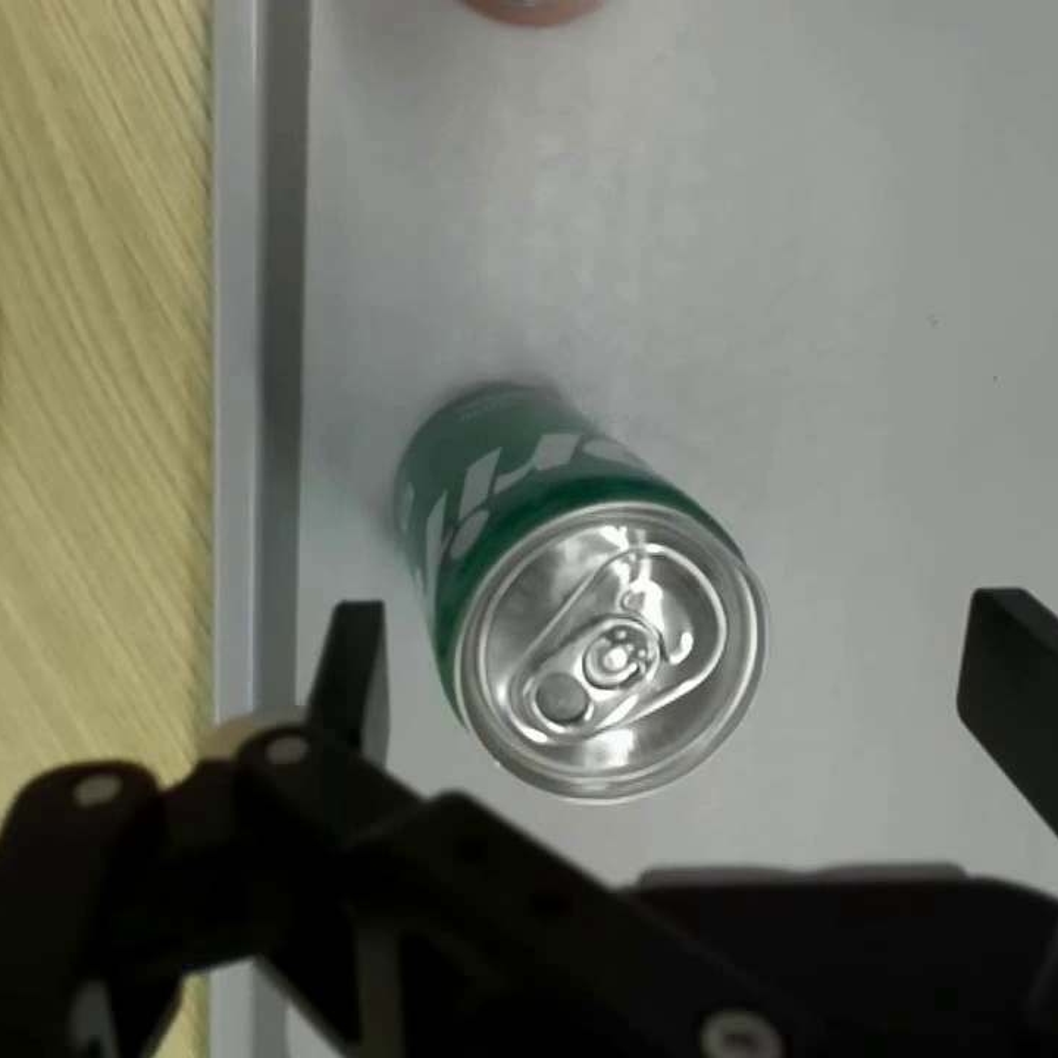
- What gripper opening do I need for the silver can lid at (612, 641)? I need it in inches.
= 2.0
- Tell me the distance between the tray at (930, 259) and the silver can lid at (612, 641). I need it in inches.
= 6.7
